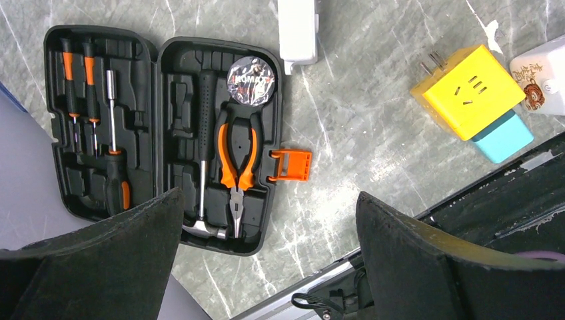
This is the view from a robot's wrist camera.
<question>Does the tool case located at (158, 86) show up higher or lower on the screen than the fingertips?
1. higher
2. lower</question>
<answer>1. higher</answer>
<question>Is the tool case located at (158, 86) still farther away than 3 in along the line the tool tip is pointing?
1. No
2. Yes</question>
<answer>2. Yes</answer>
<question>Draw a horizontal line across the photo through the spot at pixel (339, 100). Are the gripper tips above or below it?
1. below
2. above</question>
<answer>1. below</answer>
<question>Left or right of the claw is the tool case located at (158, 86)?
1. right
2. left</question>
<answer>2. left</answer>
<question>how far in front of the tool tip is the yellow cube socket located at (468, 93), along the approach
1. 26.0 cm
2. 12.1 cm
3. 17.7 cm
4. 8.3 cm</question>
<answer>2. 12.1 cm</answer>
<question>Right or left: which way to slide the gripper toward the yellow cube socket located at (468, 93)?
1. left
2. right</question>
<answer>2. right</answer>
